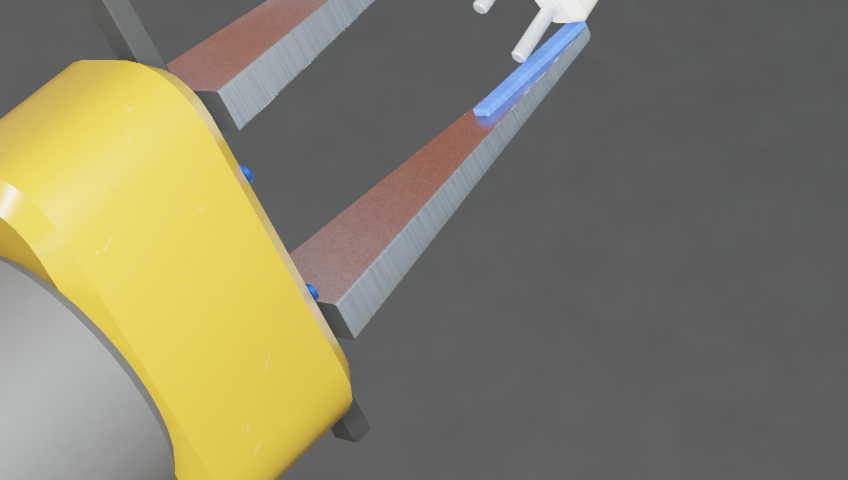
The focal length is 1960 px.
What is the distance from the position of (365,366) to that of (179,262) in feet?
4.329

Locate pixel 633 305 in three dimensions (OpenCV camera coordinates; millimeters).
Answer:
(188, 59, 1762)

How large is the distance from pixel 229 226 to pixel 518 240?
138.9cm

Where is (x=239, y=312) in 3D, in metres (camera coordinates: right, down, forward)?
(-0.041, 0.016, 0.435)

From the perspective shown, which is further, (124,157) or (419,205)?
(419,205)

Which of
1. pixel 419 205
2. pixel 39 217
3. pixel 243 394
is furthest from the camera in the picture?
pixel 419 205

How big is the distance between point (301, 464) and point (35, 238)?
50.82 inches

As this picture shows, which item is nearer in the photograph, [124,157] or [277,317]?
[124,157]

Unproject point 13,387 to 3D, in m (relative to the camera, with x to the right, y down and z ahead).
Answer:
(-0.083, 0.030, 0.395)

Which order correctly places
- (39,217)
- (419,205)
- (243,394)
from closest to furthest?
(39,217) < (243,394) < (419,205)

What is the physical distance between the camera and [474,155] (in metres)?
0.500

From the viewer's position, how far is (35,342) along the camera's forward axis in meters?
0.400

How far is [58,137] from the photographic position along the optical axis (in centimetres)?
41.4

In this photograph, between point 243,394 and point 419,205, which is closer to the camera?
point 243,394

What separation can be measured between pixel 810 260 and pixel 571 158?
248 millimetres

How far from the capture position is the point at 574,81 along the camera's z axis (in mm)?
1930

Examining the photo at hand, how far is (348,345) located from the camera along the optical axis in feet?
5.753

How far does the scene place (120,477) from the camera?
1.339 feet

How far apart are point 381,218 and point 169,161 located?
0.084 metres

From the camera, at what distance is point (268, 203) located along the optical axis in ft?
6.098

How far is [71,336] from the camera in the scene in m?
0.403

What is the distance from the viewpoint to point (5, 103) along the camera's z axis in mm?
1957
